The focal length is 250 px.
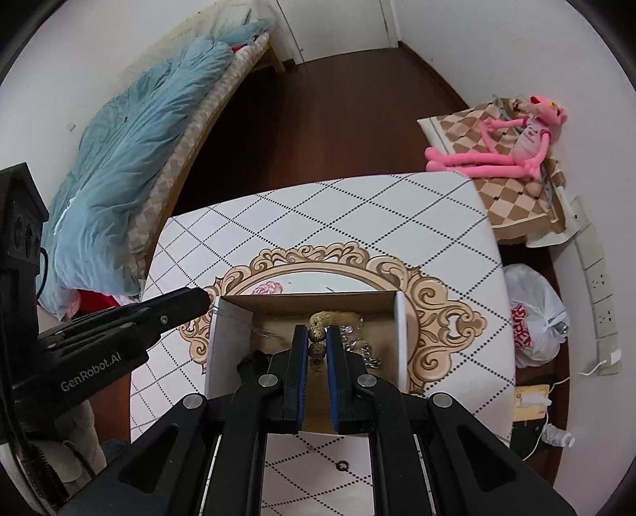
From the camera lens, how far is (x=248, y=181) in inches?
42.71

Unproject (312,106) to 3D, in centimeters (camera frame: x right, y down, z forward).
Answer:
(-2.3, -98.1, 122.7)

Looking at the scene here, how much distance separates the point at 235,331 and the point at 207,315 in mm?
93

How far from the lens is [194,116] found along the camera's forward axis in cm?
66.3

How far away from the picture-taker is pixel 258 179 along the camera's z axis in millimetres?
1071

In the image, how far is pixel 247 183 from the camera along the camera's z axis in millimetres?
1082

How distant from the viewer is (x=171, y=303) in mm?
129

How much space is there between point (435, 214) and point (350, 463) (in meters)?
0.31

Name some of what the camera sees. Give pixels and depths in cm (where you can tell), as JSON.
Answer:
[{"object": "diamond-patterned counter", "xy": [318, 214], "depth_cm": 33.0}, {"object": "open cardboard box", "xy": [231, 334], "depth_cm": 25.0}, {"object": "speckled bead bracelet", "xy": [318, 322]}, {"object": "chain", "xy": [368, 355]}]

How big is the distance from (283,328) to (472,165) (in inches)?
25.41

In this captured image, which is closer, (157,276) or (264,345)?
(264,345)

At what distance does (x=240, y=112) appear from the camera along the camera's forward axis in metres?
1.45

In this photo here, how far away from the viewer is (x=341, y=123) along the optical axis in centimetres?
108.7

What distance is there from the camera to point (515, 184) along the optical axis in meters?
0.47

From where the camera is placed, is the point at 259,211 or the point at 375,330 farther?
the point at 259,211

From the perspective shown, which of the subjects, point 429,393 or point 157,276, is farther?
point 157,276

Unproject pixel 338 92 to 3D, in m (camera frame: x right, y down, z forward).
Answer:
(0.140, -1.115, 1.234)

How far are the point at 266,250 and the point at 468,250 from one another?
26.2 centimetres
